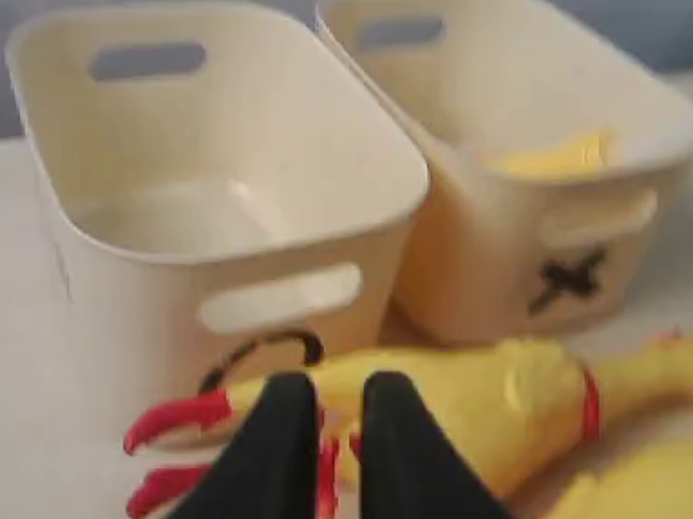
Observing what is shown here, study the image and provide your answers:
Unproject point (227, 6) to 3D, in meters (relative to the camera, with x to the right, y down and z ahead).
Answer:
(-0.075, -0.159, 0.548)

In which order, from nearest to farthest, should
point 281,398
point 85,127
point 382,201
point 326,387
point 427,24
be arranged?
point 281,398
point 326,387
point 382,201
point 85,127
point 427,24

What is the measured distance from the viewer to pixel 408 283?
0.52 meters

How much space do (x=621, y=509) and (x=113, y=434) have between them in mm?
249

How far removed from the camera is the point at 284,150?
579 millimetres

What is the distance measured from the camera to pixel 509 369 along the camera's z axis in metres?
0.42

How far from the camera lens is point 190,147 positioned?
60.7 cm

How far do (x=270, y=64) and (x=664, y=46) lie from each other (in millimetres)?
595

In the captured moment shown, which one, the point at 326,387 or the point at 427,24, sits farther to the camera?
the point at 427,24

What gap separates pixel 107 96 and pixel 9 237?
0.11m

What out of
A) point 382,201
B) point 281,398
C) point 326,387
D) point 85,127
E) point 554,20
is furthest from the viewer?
point 554,20

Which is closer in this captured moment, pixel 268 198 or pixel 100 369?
pixel 100 369

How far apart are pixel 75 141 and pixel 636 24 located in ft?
2.12

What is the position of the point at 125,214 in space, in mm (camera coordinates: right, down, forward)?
(-149, -31, 598)

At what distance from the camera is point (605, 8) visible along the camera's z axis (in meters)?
0.92

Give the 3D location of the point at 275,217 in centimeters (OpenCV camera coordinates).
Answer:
(-4.7, -2.8, 59.6)

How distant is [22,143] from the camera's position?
65.0 cm

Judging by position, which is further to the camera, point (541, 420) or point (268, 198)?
point (268, 198)

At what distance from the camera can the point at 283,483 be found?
0.299 feet

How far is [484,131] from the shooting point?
686 mm

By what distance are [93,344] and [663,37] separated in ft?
2.57

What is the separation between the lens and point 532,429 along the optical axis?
0.42 m

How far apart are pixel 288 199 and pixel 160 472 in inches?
8.94
